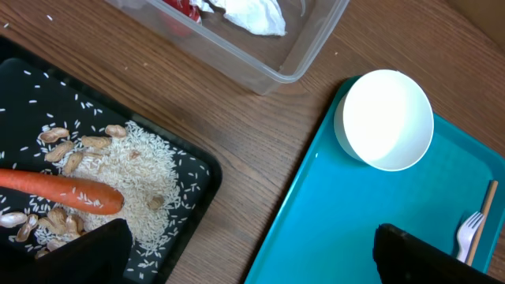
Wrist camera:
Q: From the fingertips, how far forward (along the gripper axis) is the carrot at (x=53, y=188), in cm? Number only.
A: 13.4
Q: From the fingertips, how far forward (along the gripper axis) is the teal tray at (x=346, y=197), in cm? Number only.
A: 19.7
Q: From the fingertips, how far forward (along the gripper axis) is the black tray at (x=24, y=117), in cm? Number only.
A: 17.9
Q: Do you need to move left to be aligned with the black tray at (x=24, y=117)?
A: Yep.
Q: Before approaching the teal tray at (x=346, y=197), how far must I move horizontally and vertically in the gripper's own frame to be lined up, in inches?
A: 4.7 to the right, then 5.4 down
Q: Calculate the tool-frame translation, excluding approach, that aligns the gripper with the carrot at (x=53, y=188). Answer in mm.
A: 198 to the left, then 78 down
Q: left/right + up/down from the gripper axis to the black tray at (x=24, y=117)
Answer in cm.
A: 24.1 to the left, then 2.1 down
